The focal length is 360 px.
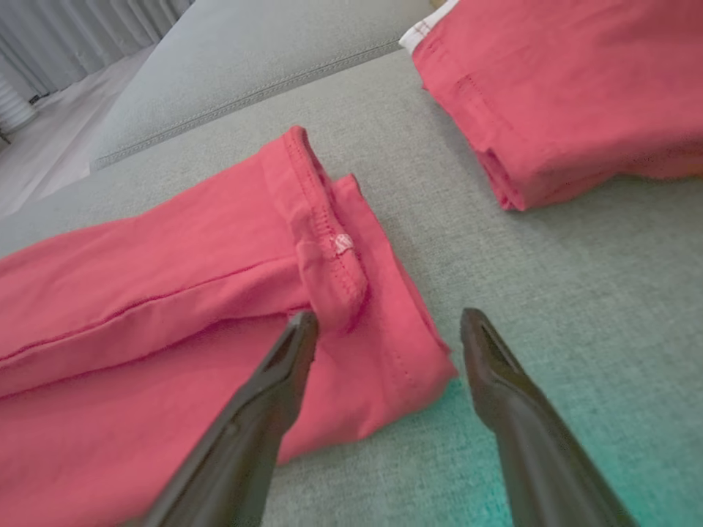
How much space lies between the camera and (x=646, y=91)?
12.0 centimetres

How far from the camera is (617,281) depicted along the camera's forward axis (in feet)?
0.362

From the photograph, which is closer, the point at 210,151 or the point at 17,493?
the point at 17,493

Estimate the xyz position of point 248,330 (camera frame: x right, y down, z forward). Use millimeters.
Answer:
(-37, 25, 133)

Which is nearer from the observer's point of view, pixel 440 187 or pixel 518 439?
pixel 518 439

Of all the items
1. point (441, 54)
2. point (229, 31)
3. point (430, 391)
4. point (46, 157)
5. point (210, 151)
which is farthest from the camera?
point (46, 157)

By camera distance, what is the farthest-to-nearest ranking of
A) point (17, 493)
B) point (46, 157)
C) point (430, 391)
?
1. point (46, 157)
2. point (17, 493)
3. point (430, 391)

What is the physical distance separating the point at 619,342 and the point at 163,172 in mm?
282

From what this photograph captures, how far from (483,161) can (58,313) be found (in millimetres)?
173

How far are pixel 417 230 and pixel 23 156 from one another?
9.009ft

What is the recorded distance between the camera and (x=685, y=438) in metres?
0.079

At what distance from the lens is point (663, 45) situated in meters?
0.132

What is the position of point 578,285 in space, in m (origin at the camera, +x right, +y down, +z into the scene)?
(0.076, 0.007, 0.113)

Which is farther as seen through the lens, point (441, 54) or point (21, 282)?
point (441, 54)

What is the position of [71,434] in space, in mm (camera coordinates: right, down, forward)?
(-101, 62, 131)

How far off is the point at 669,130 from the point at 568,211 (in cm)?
3.9

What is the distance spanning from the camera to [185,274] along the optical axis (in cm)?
13.2

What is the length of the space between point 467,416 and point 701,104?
0.125 metres

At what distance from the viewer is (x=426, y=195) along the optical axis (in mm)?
162

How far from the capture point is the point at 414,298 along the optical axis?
10.9 centimetres

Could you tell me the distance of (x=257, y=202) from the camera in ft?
0.495

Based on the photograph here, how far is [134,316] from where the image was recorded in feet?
0.417

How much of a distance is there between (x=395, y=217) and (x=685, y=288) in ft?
0.348
